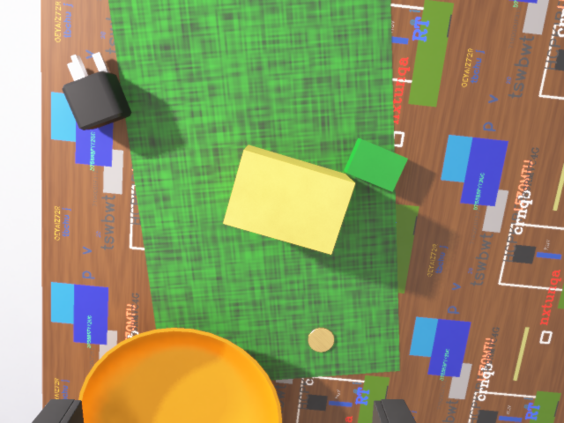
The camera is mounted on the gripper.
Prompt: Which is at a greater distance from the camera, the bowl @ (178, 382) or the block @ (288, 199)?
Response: the bowl

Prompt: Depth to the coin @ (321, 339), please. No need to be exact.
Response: 44 centimeters

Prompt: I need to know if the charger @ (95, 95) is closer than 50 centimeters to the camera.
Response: yes

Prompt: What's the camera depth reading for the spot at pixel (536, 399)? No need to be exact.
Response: 46 centimeters

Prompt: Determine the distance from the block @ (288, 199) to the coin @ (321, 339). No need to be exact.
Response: 16 centimeters

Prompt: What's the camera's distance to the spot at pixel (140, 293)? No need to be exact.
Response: 43 centimeters

